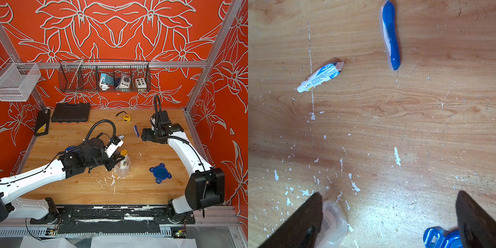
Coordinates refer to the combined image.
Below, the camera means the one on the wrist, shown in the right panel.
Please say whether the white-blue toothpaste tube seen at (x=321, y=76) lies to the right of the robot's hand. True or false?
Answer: False
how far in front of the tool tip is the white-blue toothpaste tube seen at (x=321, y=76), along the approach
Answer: Something like 21.1 centimeters.
